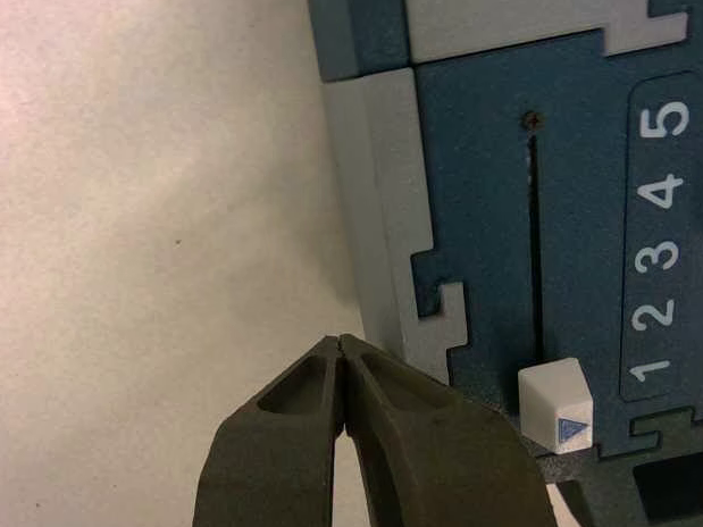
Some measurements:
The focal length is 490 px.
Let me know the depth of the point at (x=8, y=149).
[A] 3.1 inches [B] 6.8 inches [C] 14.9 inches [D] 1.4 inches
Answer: [B] 6.8 inches
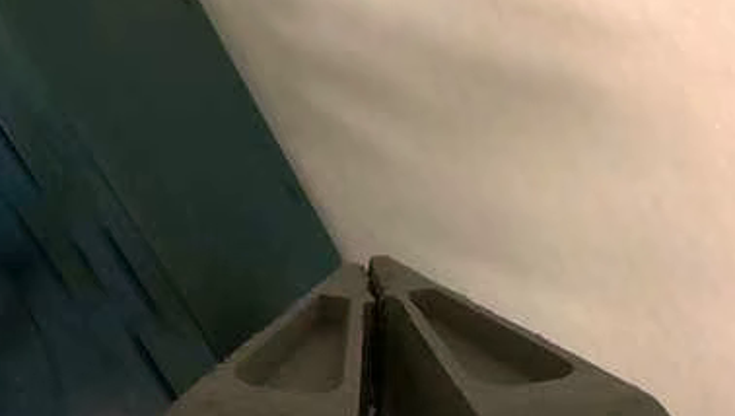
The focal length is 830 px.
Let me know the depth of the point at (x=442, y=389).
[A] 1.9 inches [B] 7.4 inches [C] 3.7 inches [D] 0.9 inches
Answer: [C] 3.7 inches
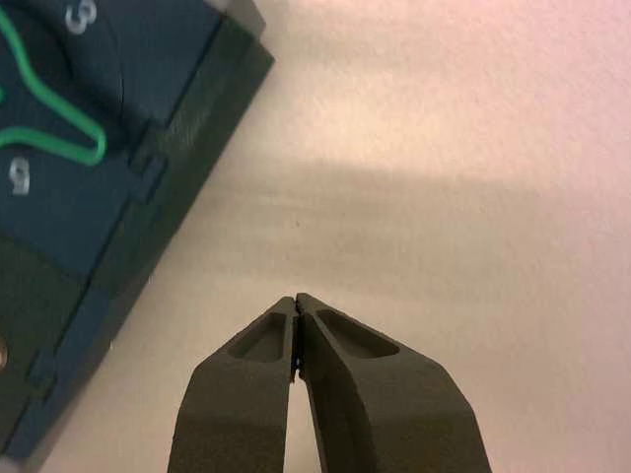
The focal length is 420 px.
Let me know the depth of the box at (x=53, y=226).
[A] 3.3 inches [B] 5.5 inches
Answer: [B] 5.5 inches
